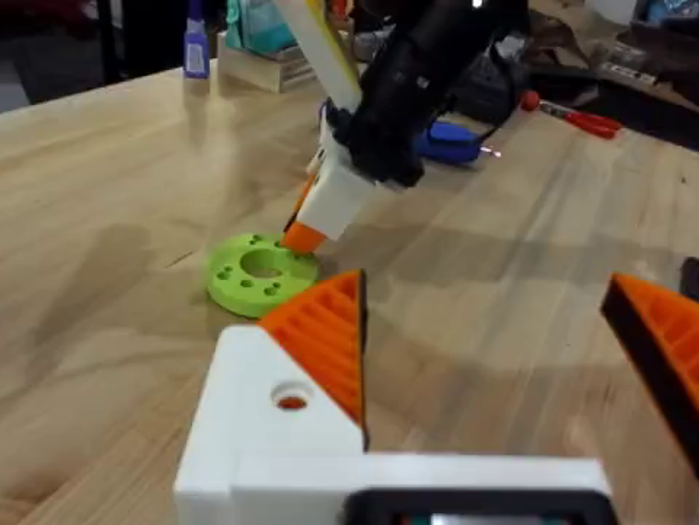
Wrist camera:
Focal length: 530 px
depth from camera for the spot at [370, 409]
Approx. 13.7 in

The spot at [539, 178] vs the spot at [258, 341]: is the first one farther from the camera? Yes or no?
Yes

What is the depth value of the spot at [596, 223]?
Approx. 23.8 in

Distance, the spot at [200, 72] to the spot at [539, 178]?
Approx. 19.1 in

